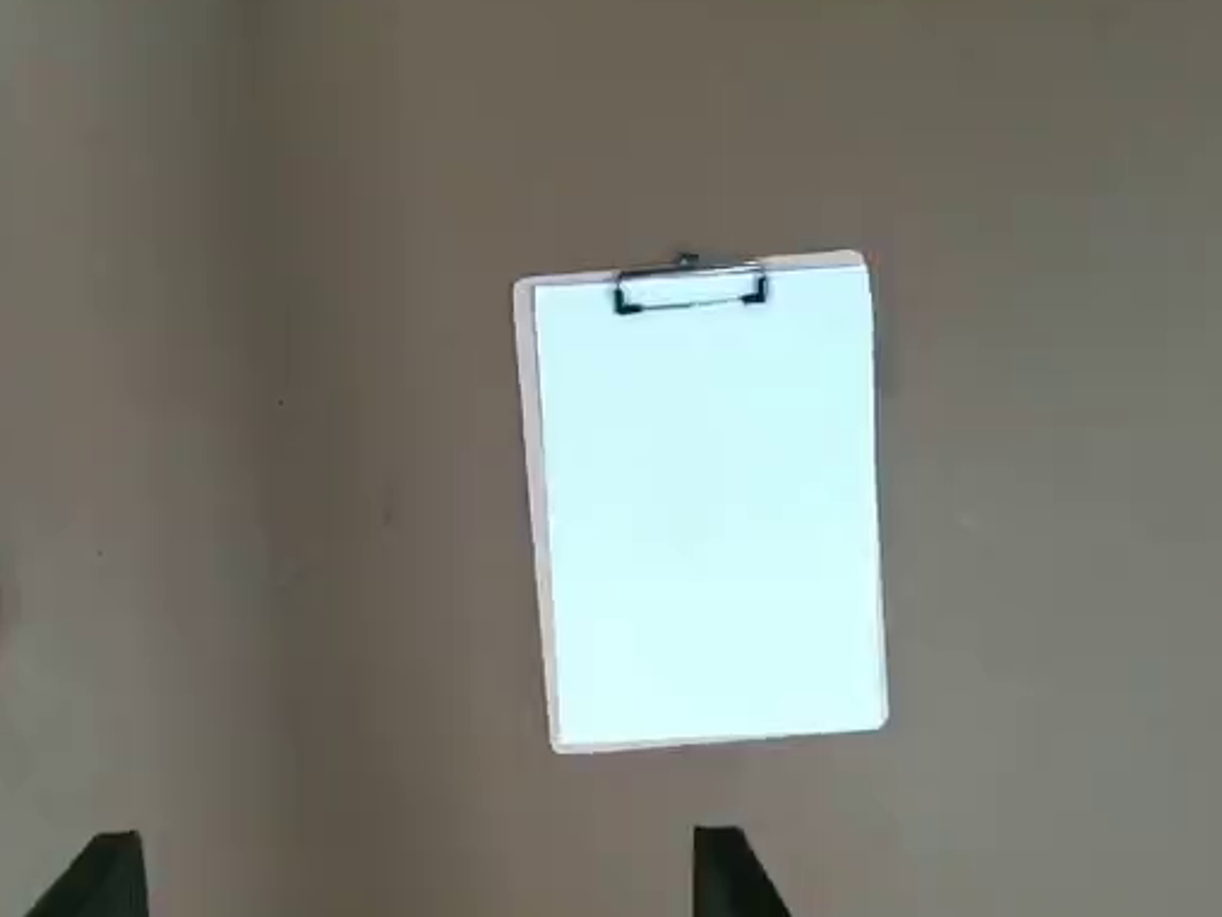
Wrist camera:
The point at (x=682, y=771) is zero centimetres above the table.
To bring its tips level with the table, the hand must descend forty-five centimetres.
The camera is sixty centimetres above the table.
